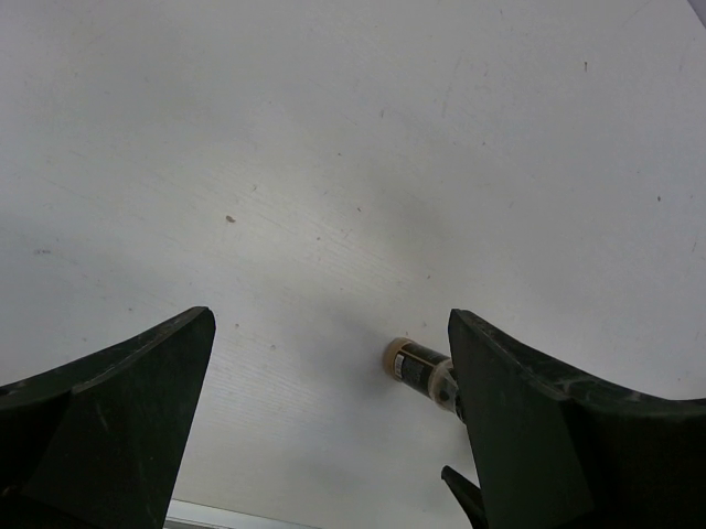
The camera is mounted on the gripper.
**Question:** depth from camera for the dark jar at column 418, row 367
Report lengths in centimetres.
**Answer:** 35.2 cm

